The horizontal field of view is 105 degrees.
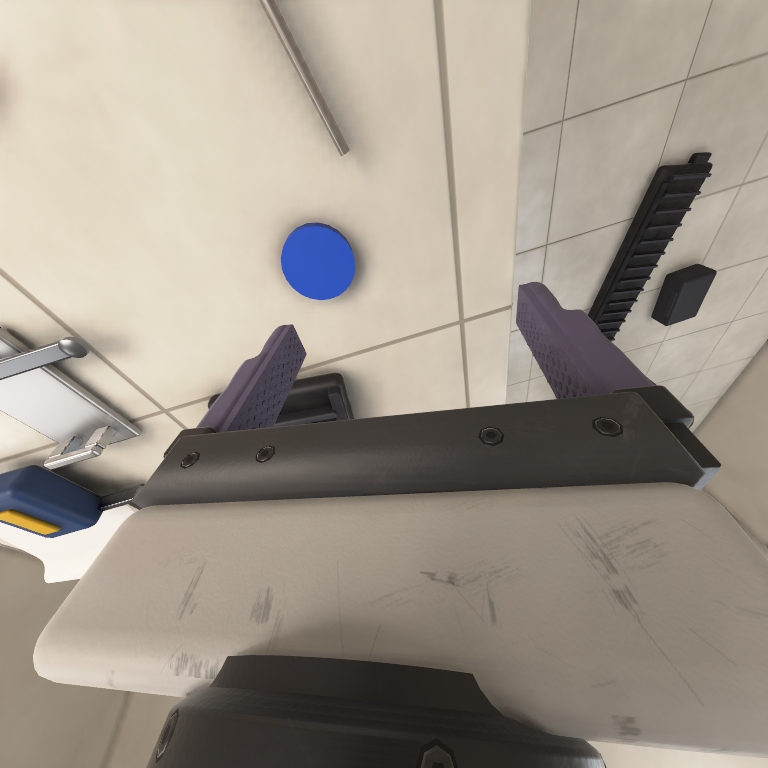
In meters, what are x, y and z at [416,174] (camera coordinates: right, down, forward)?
(0.021, -0.137, 0.191)

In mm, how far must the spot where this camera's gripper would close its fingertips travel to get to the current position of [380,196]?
106

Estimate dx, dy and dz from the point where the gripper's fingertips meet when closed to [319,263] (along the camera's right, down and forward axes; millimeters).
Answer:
(-55, -55, 59)

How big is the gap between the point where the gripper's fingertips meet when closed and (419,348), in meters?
0.14

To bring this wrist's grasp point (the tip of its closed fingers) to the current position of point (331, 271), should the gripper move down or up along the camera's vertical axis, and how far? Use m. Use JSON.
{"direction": "up", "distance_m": 0.051}

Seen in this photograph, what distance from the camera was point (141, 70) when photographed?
14.5cm

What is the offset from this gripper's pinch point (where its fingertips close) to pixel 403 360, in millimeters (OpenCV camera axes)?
(11, 8, 143)

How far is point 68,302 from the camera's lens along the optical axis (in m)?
0.21

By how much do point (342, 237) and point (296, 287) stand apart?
0.162ft

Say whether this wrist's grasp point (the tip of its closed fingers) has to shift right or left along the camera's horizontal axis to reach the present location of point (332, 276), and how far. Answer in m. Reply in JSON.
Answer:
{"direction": "left", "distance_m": 0.047}

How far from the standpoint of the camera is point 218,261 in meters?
0.21

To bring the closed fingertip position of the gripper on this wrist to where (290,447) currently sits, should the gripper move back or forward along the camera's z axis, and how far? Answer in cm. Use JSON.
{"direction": "back", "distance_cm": 8.1}

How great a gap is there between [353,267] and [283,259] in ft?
0.16

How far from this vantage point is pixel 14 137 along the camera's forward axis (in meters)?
0.15

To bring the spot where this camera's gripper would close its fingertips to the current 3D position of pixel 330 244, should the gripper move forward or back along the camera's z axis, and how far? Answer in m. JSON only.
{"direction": "forward", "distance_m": 0.052}

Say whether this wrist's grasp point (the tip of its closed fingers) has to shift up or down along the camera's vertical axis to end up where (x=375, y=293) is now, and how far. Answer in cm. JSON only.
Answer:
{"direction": "up", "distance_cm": 4.3}

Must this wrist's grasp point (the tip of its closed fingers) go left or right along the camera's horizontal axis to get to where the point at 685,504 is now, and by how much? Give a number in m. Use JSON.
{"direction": "right", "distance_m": 0.035}

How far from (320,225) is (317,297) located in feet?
0.16

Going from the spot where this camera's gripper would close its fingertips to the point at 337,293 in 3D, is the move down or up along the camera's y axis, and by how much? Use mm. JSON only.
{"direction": "up", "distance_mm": 39}

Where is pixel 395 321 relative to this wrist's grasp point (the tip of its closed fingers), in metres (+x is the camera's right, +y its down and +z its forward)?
(0.002, -0.025, 0.112)
